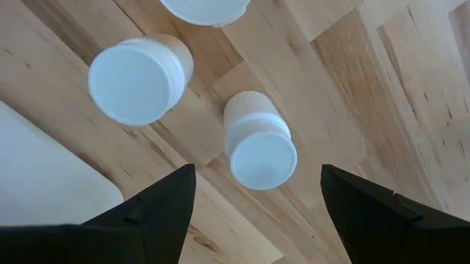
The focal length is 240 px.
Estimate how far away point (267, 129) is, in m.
0.126
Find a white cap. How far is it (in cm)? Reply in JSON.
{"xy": [214, 13], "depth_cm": 10.2}
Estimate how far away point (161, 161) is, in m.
0.203
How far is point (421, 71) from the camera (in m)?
0.190
